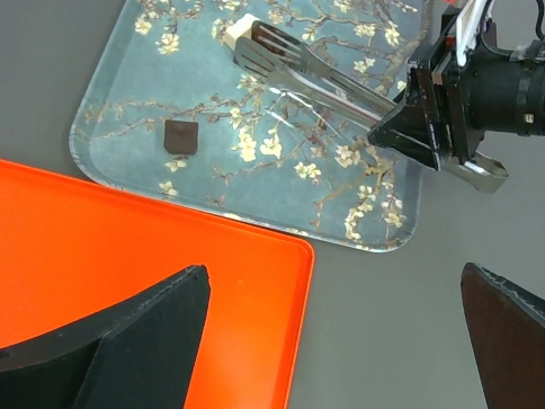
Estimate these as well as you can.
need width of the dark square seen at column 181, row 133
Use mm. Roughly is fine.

about 26 millimetres

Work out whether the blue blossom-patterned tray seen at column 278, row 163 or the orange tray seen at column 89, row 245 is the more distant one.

the blue blossom-patterned tray

